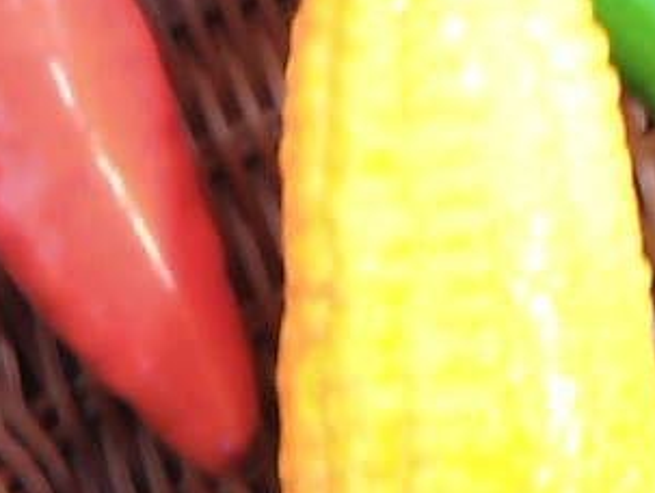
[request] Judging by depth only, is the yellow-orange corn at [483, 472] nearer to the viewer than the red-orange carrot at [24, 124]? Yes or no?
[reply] Yes
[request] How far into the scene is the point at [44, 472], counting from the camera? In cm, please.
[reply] About 14.8cm
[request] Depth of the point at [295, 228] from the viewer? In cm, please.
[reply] About 11.4cm
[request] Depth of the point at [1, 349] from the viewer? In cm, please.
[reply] About 14.8cm
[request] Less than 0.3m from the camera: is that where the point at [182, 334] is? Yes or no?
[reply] Yes
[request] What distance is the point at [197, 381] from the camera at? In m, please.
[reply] About 0.133m
